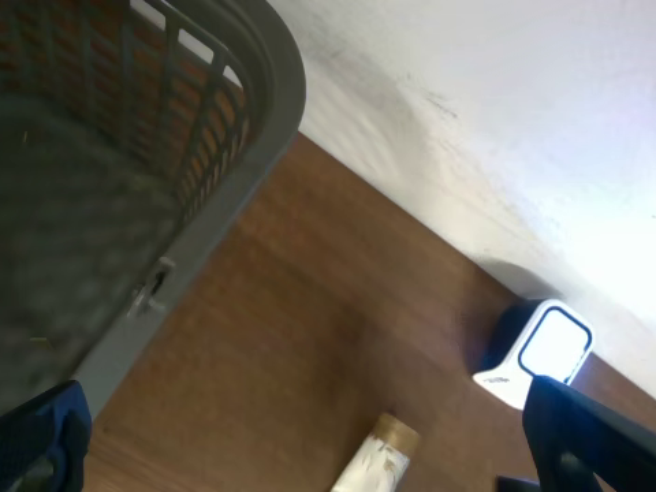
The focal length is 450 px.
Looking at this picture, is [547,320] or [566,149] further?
[547,320]

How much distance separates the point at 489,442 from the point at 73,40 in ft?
2.000

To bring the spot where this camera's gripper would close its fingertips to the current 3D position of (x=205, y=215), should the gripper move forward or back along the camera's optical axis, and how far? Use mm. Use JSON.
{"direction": "forward", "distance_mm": 113}

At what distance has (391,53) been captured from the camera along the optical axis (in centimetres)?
41.6

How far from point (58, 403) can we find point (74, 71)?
14.93 inches

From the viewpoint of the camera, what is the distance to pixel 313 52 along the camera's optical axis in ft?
1.505

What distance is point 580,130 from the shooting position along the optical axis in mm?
386

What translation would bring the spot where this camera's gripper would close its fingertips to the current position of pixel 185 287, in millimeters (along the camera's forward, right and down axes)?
(101, -59, -16)

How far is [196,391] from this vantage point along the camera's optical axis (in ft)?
1.467

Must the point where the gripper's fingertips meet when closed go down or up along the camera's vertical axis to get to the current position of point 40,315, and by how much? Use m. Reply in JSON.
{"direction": "down", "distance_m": 0.027}

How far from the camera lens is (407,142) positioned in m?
0.501

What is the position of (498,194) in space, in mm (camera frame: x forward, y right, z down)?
(496, 187, -56)

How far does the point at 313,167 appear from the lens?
566mm

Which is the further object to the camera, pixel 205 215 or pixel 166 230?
pixel 166 230

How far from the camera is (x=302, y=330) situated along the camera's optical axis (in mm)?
505

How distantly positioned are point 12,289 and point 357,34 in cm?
38.9

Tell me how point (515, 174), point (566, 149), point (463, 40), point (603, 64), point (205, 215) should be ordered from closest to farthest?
point (205, 215) → point (603, 64) → point (463, 40) → point (566, 149) → point (515, 174)

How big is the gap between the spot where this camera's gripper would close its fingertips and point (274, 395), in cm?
40.4

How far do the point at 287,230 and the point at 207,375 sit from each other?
187mm

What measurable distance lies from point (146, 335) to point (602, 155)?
39.7 cm

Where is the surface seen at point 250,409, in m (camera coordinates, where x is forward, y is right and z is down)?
(0.462, -0.082, 0.172)

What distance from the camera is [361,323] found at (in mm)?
535

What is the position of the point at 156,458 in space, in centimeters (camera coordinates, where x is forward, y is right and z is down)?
(41.8, -16.6, 20.5)

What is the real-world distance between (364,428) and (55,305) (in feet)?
1.130

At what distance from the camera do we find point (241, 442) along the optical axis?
450 mm

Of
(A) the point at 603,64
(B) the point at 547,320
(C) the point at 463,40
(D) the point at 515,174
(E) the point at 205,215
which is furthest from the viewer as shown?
(B) the point at 547,320

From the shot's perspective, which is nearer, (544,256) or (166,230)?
(166,230)
